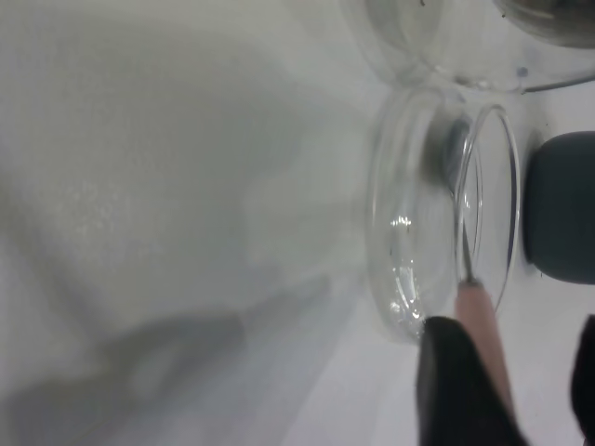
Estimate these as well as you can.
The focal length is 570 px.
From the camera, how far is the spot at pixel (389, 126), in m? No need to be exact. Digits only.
0.18
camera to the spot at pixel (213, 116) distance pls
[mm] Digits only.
113
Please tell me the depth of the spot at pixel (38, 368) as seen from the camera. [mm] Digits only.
85
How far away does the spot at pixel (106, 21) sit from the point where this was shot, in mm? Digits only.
91
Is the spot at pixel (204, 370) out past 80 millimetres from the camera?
Yes.
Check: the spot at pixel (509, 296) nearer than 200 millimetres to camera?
No.
